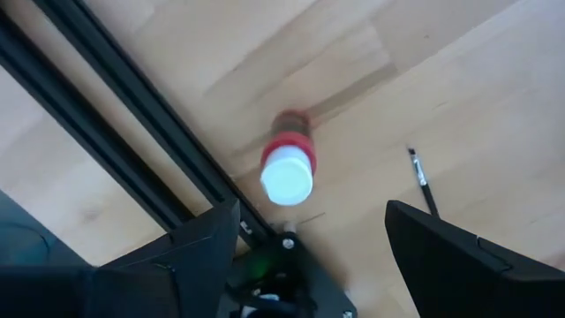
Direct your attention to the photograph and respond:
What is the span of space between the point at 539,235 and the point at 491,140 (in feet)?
0.384

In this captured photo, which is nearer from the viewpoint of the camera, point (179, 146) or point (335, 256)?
point (179, 146)

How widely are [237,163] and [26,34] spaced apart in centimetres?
18.8

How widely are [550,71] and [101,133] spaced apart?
13.88 inches

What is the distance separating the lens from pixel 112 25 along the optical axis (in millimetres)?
214

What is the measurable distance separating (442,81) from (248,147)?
16.4 centimetres

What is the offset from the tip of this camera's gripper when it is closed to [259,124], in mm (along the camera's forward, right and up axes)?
(130, -32, 51)

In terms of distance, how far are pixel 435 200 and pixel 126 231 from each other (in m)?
0.302

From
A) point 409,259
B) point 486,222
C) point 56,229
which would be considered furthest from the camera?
point 56,229

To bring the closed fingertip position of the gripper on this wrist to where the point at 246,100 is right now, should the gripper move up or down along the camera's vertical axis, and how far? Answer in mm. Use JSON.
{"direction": "up", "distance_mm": 69}

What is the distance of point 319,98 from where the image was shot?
229 millimetres

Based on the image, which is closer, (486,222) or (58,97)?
(58,97)

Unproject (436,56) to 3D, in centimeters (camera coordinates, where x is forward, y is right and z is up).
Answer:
(21.3, 11.4, 7.9)

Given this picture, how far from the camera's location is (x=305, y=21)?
0.208 metres

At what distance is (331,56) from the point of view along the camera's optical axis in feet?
0.710

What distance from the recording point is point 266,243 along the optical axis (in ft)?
0.852

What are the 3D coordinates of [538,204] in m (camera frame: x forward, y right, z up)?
(0.256, 0.230, -0.038)

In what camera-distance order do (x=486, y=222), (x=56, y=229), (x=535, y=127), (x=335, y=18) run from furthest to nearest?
(x=56, y=229) → (x=486, y=222) → (x=535, y=127) → (x=335, y=18)

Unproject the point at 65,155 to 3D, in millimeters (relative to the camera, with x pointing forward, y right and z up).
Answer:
(257, -200, 5)

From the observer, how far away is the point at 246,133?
9.55 inches

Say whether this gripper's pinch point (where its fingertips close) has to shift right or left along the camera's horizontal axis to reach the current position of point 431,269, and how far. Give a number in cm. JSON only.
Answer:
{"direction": "right", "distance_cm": 3.0}

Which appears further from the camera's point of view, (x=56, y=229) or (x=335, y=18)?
(x=56, y=229)

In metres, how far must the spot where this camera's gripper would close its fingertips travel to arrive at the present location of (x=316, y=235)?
0.179

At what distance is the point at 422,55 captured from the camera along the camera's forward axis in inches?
8.39

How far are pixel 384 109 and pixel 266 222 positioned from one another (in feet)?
0.482

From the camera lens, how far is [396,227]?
96mm

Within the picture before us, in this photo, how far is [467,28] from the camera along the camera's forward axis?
20.5 centimetres
